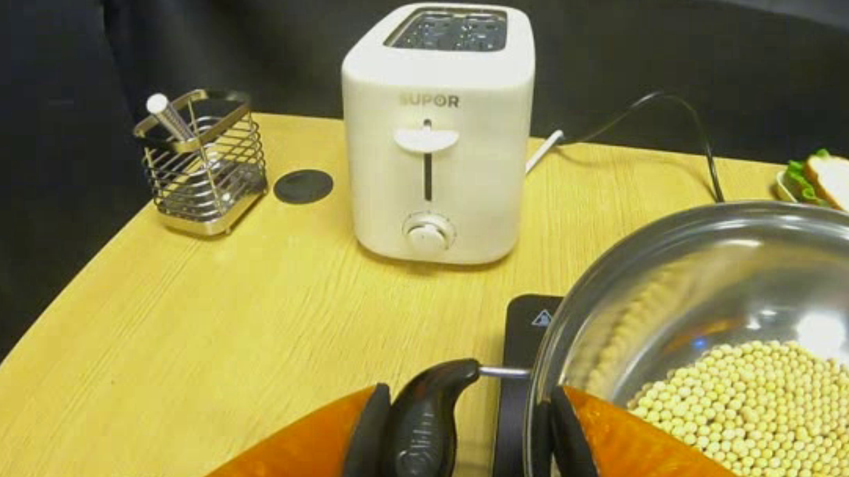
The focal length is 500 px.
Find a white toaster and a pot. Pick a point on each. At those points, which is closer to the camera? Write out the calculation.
White toaster: at (443, 65), depth ≈ 27.1 cm
Pot: at (763, 269), depth ≈ 20.8 cm
Comparison: 20.8 < 27.1
Closer: pot
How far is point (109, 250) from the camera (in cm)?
30.6
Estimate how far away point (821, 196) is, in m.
0.418
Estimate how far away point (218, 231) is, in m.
0.337
